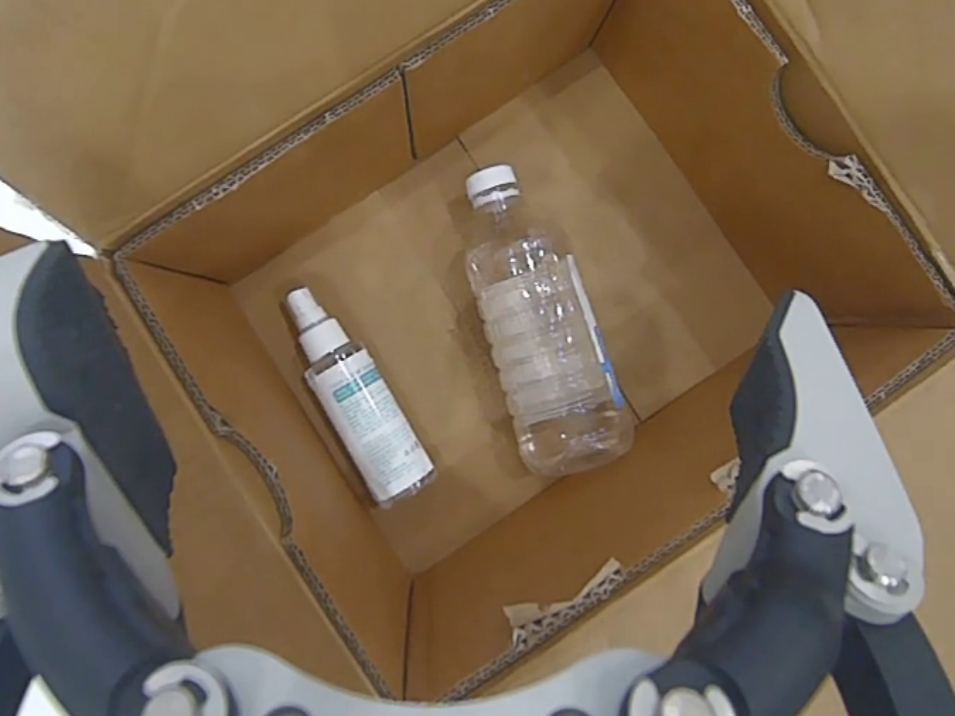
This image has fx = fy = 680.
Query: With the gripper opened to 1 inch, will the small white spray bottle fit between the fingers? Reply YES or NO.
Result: NO
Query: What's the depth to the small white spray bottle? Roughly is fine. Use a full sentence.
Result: From where the picture was taken, the small white spray bottle is about 15 inches away.
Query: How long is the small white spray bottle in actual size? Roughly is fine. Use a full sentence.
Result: Physically, the small white spray bottle is about 5 inches in length.
